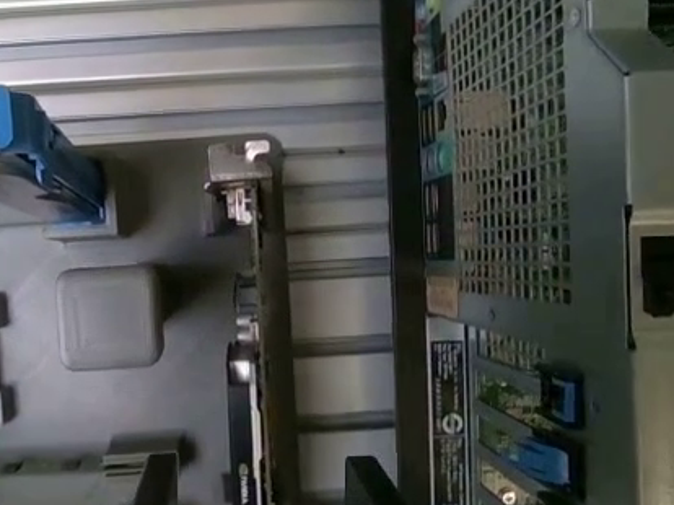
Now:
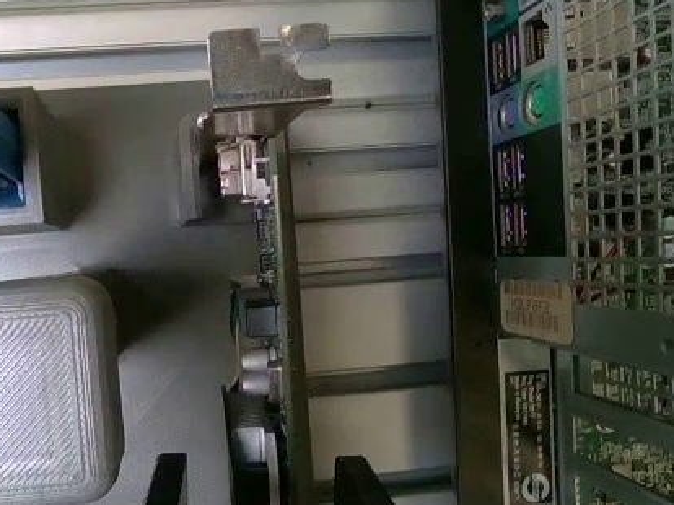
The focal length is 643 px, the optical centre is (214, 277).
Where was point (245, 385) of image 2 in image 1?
[238, 337]
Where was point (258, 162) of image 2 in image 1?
[245, 201]
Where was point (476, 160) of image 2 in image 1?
[411, 193]
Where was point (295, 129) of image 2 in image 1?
[288, 169]
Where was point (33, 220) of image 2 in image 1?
[110, 233]
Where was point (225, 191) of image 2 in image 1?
[231, 215]
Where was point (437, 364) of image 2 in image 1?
[385, 335]
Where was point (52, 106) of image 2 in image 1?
[122, 153]
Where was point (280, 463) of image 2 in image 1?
[256, 380]
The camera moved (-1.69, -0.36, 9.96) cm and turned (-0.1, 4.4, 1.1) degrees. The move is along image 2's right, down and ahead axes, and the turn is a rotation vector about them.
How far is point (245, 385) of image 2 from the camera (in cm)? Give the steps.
Same point in image 1: (238, 337)
Lens distortion: small
Corrected for the turn = (238, 337) rotated by (0.1, -4.4, -1.1) degrees = (190, 336)
Disparity in x = 190 - 245 = -55 px
Pixels from centre = 190 - 214 = -24 px
Depth = (focal length × move right - pixels from centre × move ahead) / disparity = (643 × (-1.69) - (-24) × 9.96) / (-55) = (-1086.67 - (-239.04)) / (-55) = -847.63 / (-55) = 15.4 cm
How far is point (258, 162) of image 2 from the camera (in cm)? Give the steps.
Same point in image 1: (245, 201)
Lens distortion: small
Corrected for the turn = (245, 201) rotated by (0.1, -4.4, -1.1) degrees = (194, 200)
Disparity in x = 194 - 258 = -64 px
Pixels from centre = 194 - 214 = -20 px
Depth = (focal length × move right - pixels from centre × move ahead) / disparity = (643 × (-1.69) - (-20) × 9.96) / (-64) = (-1086.67 - (-199.2)) / (-64) = -887.47 / (-64) = 13.9 cm
